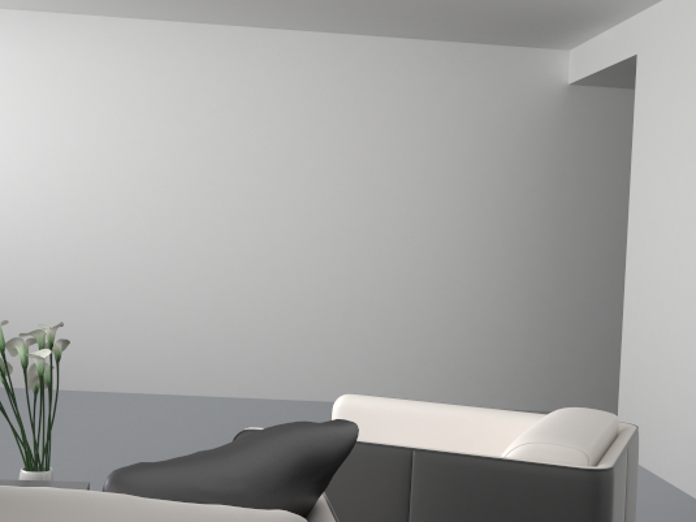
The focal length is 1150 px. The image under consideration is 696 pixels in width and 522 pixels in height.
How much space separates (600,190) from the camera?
7.94 metres

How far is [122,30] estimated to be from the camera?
7.61 metres

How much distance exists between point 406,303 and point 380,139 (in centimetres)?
113

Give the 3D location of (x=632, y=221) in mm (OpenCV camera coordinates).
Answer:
(1605, -222, 6444)

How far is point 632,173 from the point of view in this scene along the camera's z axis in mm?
6482

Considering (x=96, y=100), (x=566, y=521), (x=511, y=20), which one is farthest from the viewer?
(x=96, y=100)

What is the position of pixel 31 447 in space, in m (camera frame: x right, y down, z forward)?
(-1.57, 0.92, 5.72)

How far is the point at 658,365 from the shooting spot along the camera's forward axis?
5.95m

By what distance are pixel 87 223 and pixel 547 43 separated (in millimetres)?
3307

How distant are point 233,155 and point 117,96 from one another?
0.86m

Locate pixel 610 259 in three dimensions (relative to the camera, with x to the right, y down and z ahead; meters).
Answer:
(1.83, -0.01, 7.96)

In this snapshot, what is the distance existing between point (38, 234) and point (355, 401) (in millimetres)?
4677

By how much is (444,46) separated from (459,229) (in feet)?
4.15

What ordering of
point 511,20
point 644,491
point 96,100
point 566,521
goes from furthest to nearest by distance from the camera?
point 96,100 > point 511,20 > point 644,491 > point 566,521

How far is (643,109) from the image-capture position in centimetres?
636

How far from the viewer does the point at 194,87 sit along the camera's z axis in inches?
302

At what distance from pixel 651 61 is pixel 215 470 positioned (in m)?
5.07

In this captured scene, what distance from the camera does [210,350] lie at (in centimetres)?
773

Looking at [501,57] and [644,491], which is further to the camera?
[501,57]

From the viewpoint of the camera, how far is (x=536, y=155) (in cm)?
789

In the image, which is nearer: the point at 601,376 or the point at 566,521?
the point at 566,521

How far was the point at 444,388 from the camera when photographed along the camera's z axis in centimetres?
788

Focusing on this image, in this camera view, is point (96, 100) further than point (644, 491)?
Yes
